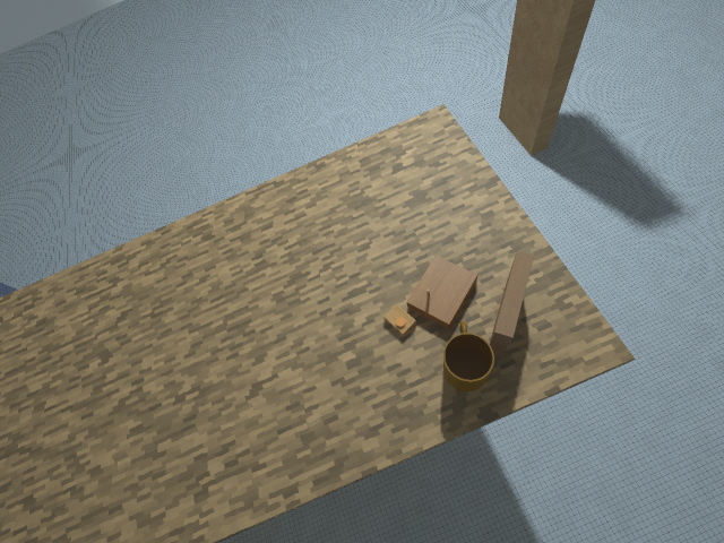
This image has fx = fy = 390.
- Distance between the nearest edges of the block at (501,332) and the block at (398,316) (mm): 161
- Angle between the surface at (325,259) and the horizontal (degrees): 0
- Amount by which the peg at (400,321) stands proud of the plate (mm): 6
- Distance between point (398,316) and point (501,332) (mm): 245
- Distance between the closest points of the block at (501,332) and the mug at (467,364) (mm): 14
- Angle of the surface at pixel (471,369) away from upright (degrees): 90
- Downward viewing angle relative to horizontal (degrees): 62
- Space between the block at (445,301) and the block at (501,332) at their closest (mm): 63
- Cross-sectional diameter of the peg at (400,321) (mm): 21
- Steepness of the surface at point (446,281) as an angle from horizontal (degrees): 0
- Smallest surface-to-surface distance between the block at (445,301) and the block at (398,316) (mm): 14
